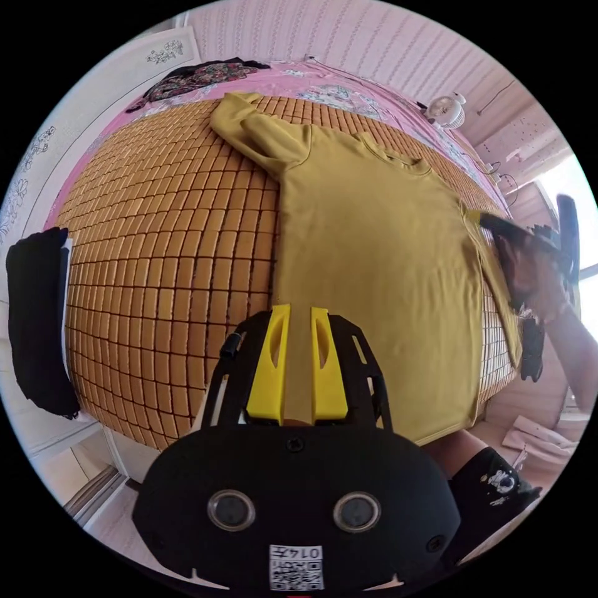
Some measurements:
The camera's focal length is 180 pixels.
depth to the spot at pixel <234, 175>: 0.234 m
depth to the spot at pixel <295, 394>: 0.186 m
depth to the spot at pixel <317, 275>: 0.220 m
